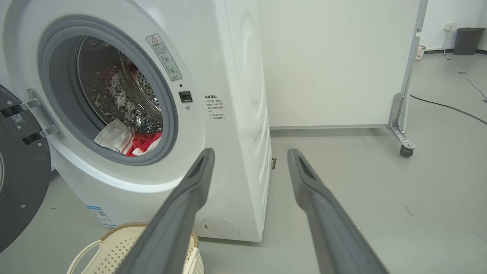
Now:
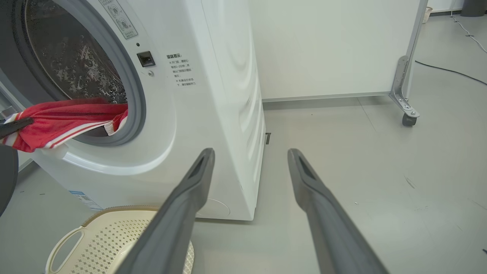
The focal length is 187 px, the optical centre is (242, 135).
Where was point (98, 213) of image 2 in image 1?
[116, 228]
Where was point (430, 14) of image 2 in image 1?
[424, 52]
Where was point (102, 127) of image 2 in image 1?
[133, 147]
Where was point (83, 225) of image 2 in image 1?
[102, 239]
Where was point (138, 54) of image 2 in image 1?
[180, 93]
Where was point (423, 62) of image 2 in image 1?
[418, 97]
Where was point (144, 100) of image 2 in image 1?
[177, 128]
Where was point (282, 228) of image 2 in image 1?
[288, 250]
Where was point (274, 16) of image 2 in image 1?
[282, 56]
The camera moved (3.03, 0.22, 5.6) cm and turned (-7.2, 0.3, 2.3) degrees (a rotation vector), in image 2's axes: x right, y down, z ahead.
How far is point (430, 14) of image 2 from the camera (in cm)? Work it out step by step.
Same point in image 1: (424, 52)
Lens distortion: too large to triangulate
Depth: about 184.0 cm
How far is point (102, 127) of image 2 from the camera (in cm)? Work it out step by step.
Same point in image 1: (133, 147)
Lens distortion: small
With the camera's turn undone = (133, 147) rotated by (7.2, -0.3, -2.3) degrees = (132, 128)
Shift in x = 132 - 102 = 30 px
Pixels from centre = 132 - 242 = -110 px
Depth = (focal length * move right - pixels from centre * move ahead) / shift = (187 * 3.03 - (-110) * 5.6) / 30 = (566.61 - (-616)) / 30 = 1182.61 / 30 = 39.4 cm
